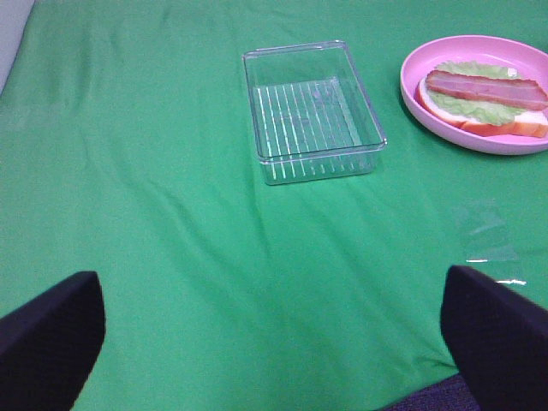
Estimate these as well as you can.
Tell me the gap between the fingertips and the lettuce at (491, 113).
17.7 inches
